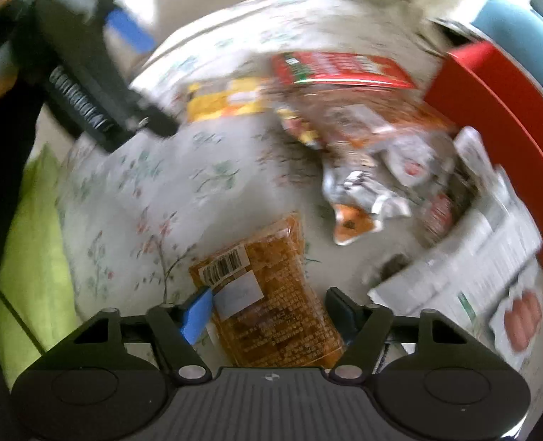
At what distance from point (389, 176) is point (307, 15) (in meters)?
0.258

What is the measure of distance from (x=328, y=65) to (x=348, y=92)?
0.130 feet

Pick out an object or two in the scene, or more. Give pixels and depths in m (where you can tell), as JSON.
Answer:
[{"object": "sausage pack", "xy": [520, 319]}, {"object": "orange-brown snack packet", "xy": [265, 298], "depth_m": 0.124}]

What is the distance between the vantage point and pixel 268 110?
204 millimetres

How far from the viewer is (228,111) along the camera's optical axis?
0.629 ft

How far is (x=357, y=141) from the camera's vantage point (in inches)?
6.43

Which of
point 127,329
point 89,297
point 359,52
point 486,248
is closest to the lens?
point 127,329

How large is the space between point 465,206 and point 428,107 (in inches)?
4.16

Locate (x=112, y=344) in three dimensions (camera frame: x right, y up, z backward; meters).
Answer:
(-0.045, -0.034, -0.059)

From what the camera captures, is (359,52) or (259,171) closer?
(259,171)

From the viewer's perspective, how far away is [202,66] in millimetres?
215

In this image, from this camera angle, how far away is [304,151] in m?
0.197

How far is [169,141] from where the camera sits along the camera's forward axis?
19.9 cm

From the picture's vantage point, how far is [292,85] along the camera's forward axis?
198 mm

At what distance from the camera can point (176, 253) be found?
7.00 inches

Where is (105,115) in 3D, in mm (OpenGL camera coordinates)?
(-70, 46, -91)

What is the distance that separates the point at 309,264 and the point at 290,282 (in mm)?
59

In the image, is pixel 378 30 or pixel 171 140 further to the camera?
pixel 378 30
